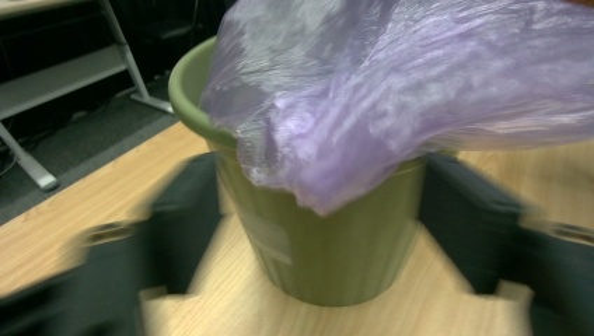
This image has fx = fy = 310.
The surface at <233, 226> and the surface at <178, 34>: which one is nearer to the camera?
The surface at <233, 226>
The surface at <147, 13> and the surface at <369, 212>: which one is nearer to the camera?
The surface at <369, 212>
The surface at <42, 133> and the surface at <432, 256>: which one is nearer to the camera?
The surface at <432, 256>
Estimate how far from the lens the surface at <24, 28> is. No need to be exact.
Approx. 152 cm
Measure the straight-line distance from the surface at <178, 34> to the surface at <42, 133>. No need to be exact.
Approx. 97 cm
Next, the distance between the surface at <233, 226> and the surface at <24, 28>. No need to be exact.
Approx. 190 cm
